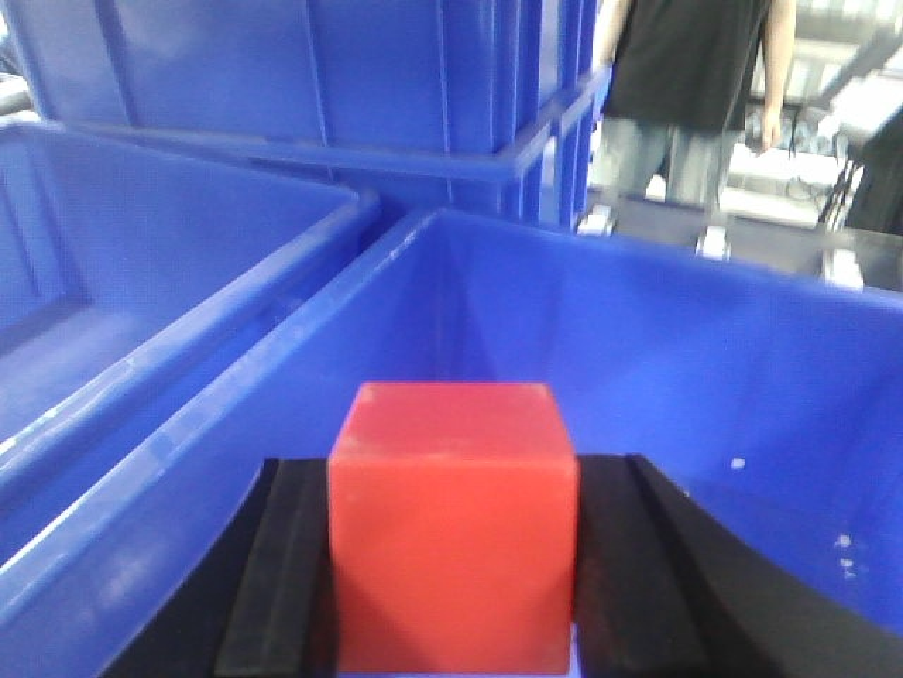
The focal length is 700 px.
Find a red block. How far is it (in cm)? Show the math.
Position in the image: (455, 524)
Endpoints: (329, 528), (577, 528)
Apparent size = 577 - 329 = 248 px
Physical size ≈ 3.4 cm
Distance from the camera = focal length · physical size / apparent size = 700 · 3.4 / 248 = 9.6 cm
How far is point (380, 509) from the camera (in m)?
0.094
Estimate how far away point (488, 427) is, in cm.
10.4
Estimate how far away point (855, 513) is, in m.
0.463
